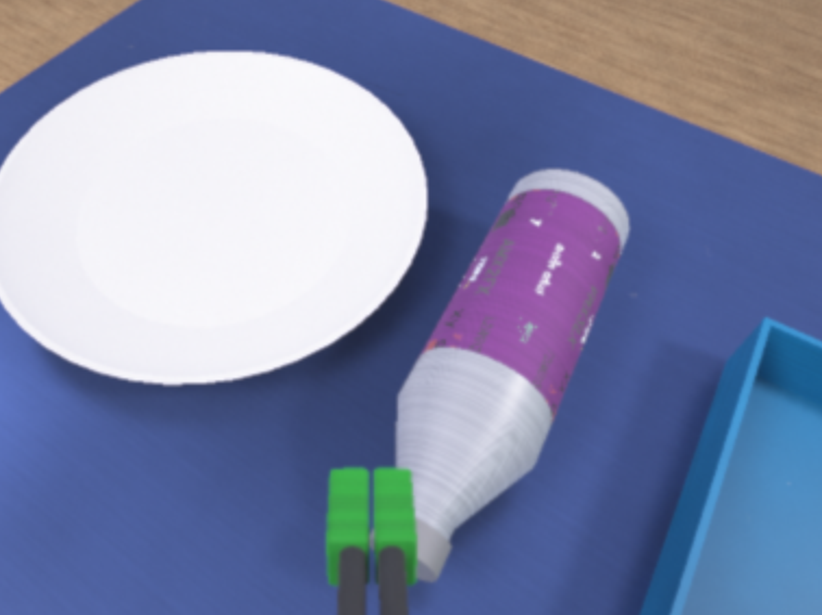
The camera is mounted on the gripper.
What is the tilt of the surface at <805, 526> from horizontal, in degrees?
0
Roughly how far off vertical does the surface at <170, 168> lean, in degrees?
90
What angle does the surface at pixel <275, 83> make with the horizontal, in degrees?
27
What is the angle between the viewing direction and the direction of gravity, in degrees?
33
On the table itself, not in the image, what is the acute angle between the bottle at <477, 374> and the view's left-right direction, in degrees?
64
